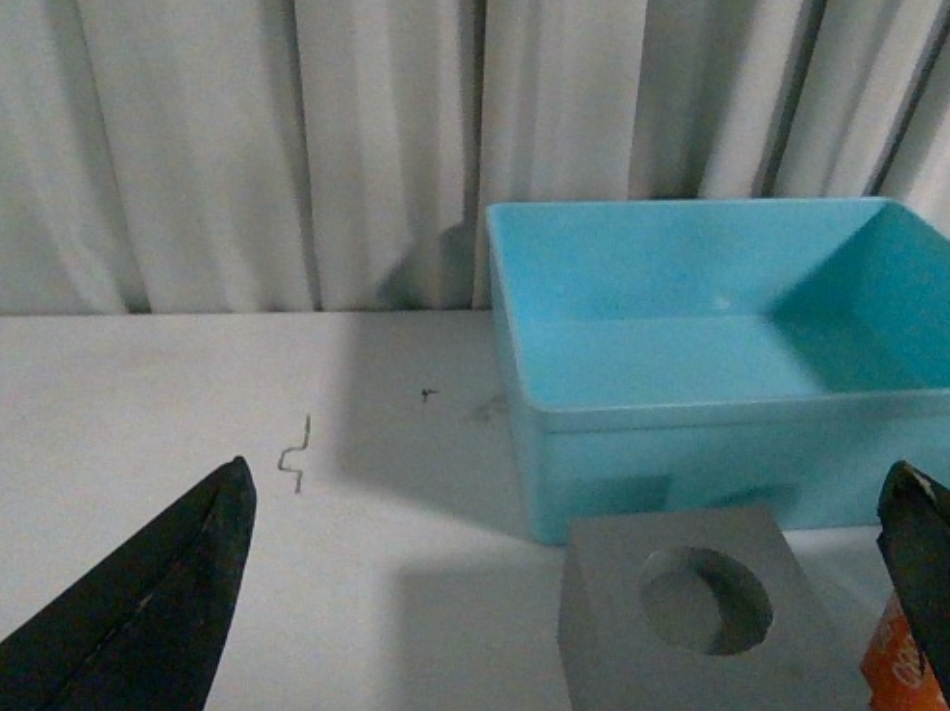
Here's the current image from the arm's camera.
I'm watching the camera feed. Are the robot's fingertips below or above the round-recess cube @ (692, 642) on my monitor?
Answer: Above
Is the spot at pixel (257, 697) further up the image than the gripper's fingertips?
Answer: No
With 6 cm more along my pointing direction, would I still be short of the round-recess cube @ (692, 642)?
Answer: Yes
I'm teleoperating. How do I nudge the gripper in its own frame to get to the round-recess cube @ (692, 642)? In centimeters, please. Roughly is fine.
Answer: Right: 7 cm, down: 19 cm and forward: 11 cm
